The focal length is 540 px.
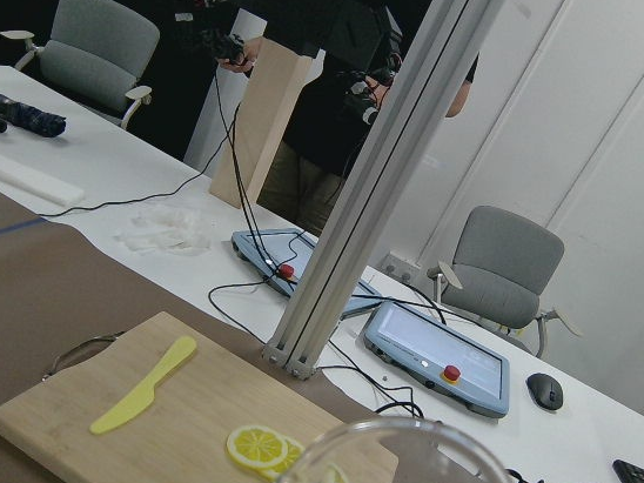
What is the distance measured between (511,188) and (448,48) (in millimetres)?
2010

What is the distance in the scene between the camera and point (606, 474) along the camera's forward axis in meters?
0.971

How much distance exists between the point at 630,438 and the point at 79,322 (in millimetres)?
1118

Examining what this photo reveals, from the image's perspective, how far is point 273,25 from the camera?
1.217 metres

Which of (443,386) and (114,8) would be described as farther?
(114,8)

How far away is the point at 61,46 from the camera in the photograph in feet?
8.034

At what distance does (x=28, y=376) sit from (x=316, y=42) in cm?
91.7

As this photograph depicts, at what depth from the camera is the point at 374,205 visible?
591 mm

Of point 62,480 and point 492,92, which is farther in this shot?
point 492,92

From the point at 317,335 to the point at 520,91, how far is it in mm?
1970

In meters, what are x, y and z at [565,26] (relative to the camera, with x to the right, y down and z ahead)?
(0.978, -0.863, 2.158)

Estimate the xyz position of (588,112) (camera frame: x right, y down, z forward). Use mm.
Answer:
(1102, -536, 2219)

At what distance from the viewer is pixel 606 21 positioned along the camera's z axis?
2114 mm

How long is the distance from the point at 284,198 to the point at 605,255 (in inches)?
61.50

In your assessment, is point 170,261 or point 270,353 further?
point 170,261

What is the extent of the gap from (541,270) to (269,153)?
1316mm

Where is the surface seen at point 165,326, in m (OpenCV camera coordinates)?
(-0.183, 0.099, 0.640)

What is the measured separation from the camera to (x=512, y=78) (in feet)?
7.476

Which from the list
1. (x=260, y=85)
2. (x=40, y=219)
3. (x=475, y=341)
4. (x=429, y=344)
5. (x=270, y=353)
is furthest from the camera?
(x=260, y=85)

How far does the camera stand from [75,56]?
2.448 meters

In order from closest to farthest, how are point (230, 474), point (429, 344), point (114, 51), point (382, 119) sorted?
point (230, 474) < point (382, 119) < point (429, 344) < point (114, 51)

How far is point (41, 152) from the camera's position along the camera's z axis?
1.187m

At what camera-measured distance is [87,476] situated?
0.437 meters
